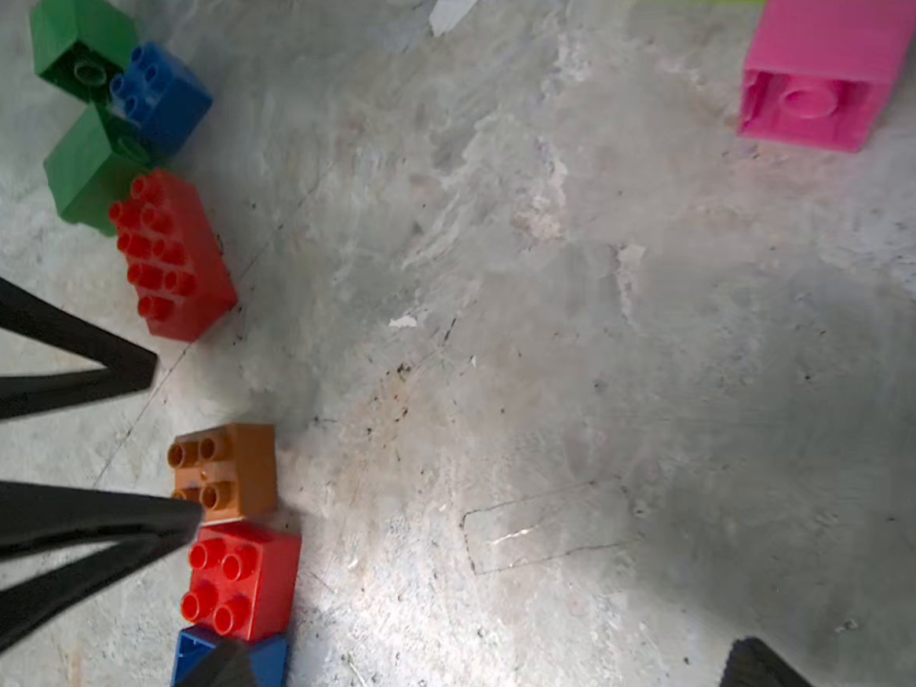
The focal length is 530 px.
### Towing the blue lego brick at x=161, y=96 and the pink brick at x=826, y=57 away from the lens together, is the blue lego brick at x=161, y=96 the trailing one?
No

### If this shot were displayed mirrored, like a selfie preview, is the blue lego brick at x=161, y=96 on the right or left of the pink brick at x=826, y=57?
Right

### Which side of the pink brick at x=826, y=57 is the blue lego brick at x=161, y=96 on, right or left?
Left

